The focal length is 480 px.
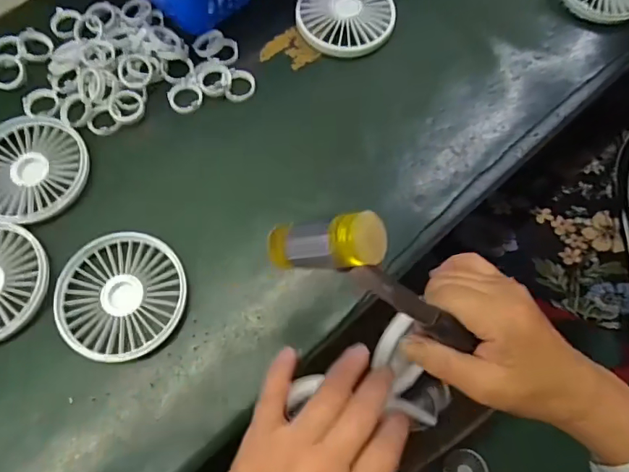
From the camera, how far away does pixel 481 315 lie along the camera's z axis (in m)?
0.287

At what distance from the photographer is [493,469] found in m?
0.935

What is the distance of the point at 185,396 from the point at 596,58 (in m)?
0.420

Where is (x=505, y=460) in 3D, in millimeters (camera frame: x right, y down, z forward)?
(364, 429, 935)

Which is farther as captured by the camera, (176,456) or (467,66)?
(467,66)

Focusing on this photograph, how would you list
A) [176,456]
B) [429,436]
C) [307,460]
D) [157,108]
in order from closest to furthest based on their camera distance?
[307,460] < [176,456] < [157,108] < [429,436]

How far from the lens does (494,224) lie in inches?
21.54

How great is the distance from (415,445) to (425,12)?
78.3 centimetres

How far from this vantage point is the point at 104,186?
0.364 metres

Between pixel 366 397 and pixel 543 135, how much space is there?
0.252 m

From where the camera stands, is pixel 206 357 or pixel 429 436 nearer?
pixel 206 357

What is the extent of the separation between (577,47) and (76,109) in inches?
16.40

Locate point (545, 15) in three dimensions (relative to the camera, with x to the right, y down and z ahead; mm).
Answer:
(202, -194, 422)

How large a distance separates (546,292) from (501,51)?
29.4 cm

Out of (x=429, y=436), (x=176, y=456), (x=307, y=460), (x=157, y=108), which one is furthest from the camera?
(x=429, y=436)

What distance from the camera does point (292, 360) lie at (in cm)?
30.4

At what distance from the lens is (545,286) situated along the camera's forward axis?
21.99 inches

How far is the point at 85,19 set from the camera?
1.299 ft

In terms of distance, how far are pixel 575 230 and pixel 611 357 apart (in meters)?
0.416

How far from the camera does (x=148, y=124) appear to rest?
381 mm

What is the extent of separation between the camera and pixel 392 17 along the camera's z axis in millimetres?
405

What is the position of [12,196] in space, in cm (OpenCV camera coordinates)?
(-22.4, -2.9, 34.4)

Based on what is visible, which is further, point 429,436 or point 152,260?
point 429,436
